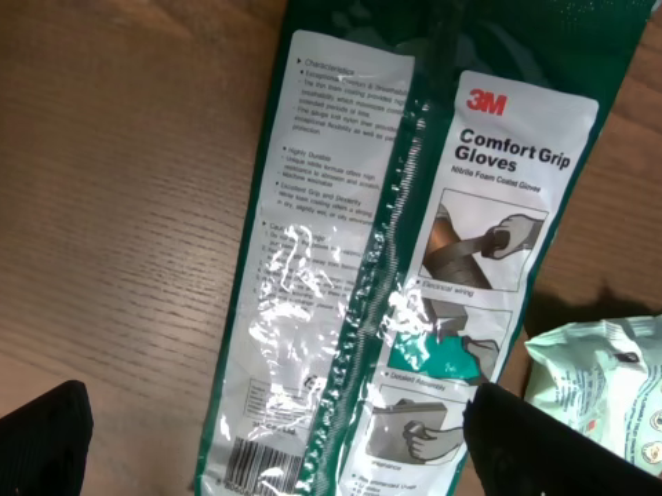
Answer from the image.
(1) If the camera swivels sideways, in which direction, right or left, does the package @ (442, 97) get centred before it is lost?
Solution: right
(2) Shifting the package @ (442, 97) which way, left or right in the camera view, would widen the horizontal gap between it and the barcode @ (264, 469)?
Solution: right
